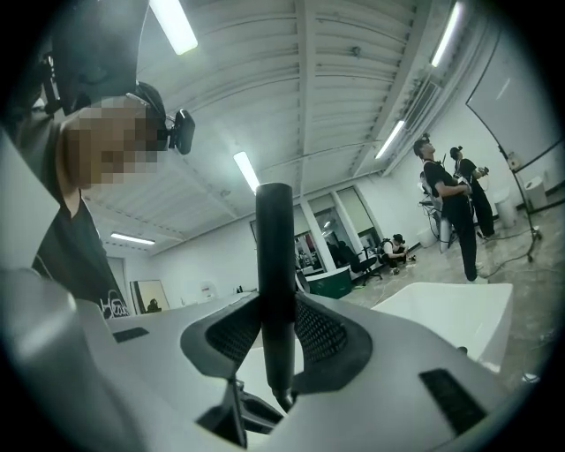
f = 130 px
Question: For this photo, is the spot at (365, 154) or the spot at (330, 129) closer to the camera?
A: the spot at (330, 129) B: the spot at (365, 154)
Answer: A

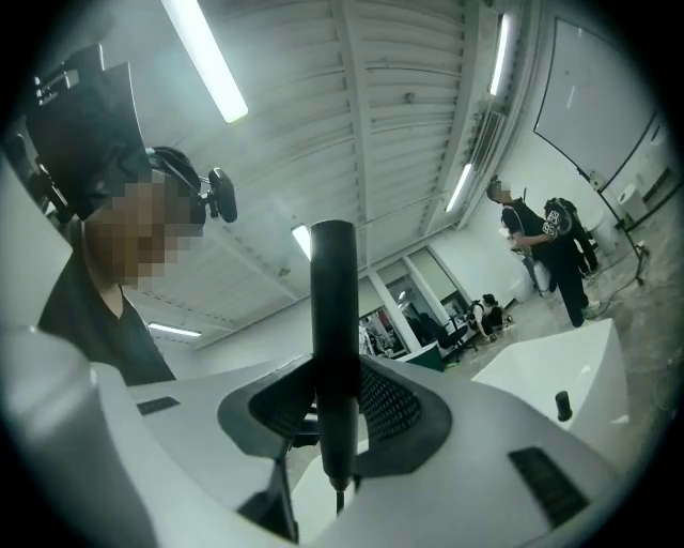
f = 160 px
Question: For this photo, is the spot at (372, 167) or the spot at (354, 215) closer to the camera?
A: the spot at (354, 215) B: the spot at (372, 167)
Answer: B

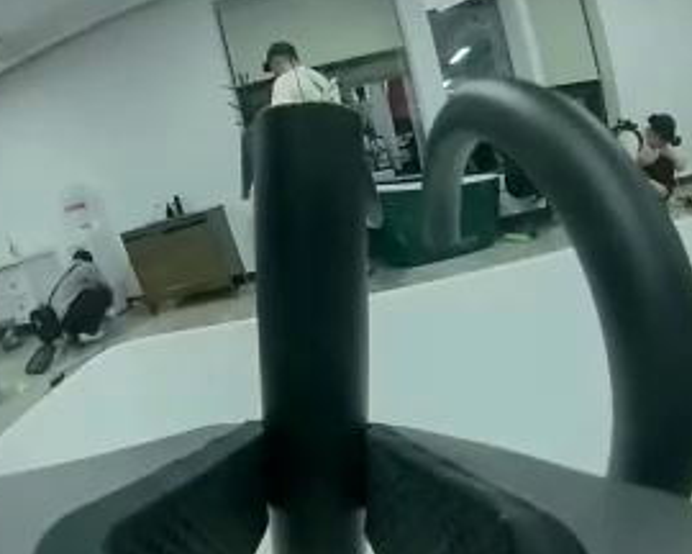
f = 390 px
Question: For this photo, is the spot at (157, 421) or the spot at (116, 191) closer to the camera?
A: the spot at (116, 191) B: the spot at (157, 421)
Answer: B

